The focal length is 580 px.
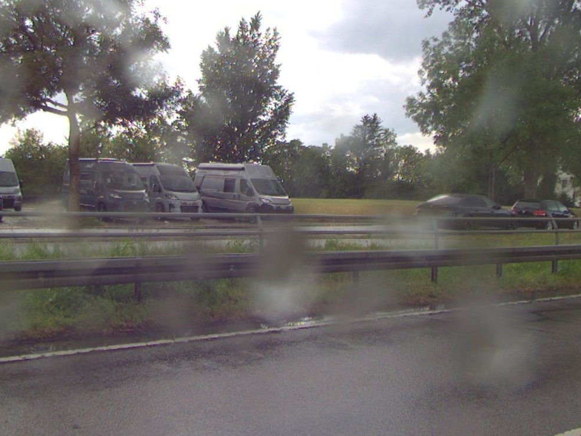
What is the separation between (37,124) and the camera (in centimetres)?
6093

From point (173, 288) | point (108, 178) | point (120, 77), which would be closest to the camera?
point (173, 288)

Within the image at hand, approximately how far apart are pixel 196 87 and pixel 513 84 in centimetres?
1986

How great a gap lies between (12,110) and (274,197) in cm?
1188

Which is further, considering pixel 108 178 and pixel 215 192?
pixel 215 192

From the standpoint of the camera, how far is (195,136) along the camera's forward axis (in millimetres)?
38837

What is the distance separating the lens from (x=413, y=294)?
379 inches

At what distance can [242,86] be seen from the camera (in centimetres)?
3921

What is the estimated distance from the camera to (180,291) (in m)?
7.92

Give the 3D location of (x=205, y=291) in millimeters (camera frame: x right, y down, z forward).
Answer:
(-1152, 950, 7741)

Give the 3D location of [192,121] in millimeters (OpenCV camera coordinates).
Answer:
(-6552, -6148, 37679)

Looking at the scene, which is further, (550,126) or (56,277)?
(550,126)

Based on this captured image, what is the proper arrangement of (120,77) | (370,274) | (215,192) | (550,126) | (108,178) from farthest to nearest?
(550,126)
(215,192)
(108,178)
(120,77)
(370,274)

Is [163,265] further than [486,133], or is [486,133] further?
[486,133]

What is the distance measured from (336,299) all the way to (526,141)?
132 feet

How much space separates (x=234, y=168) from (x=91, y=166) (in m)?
6.89

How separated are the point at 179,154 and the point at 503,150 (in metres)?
22.6

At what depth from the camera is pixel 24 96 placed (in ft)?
63.1

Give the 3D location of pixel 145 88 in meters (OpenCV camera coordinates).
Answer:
(-5.09, -4.38, 19.71)

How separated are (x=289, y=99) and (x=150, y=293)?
3210cm

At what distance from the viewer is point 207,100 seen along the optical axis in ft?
128

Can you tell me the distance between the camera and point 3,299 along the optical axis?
677cm

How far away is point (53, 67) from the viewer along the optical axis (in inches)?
703
